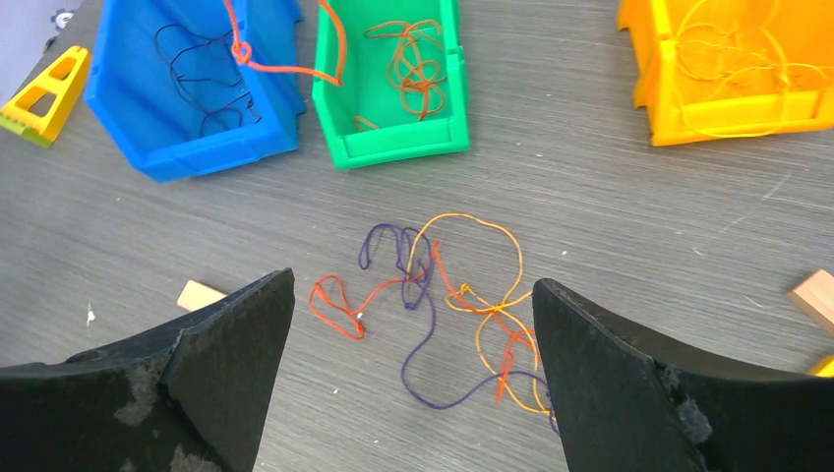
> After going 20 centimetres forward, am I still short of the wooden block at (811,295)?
No
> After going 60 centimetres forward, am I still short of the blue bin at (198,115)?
No
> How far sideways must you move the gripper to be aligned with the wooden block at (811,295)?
26.3 centimetres to the right
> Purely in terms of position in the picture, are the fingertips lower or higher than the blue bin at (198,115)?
Lower
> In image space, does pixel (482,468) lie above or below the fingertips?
Below
